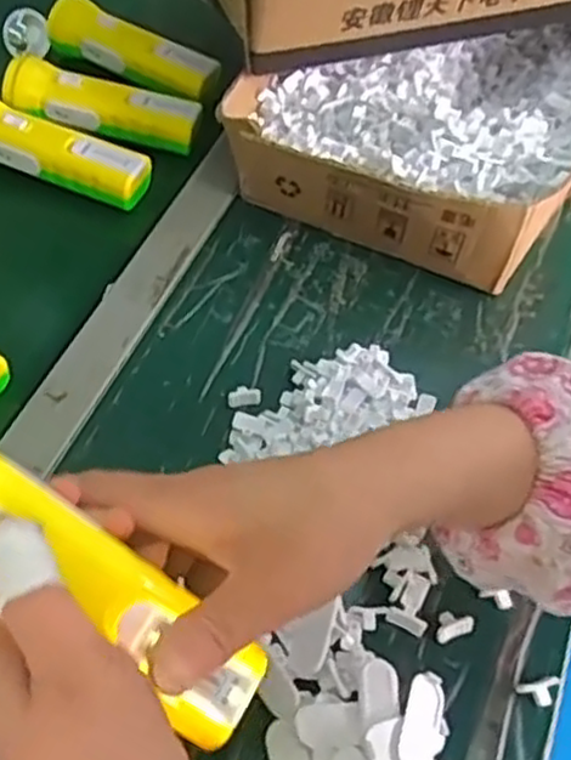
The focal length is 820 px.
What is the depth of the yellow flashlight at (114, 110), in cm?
69.0
